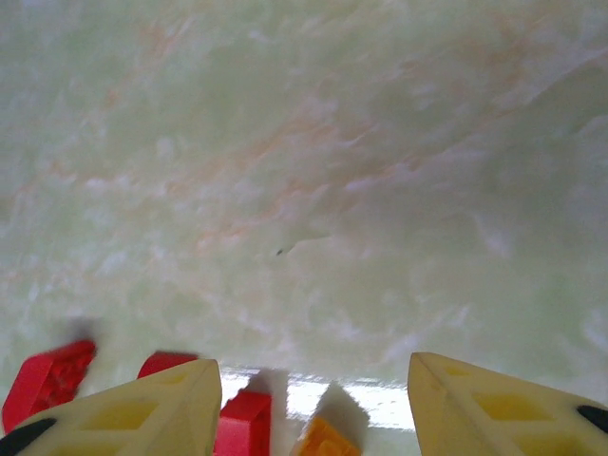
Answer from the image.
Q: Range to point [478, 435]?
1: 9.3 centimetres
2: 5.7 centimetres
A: 2
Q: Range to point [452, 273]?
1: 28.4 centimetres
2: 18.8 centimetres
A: 2
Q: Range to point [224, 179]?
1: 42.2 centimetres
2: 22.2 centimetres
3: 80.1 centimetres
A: 2
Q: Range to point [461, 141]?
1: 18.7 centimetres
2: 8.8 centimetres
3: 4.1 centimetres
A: 1
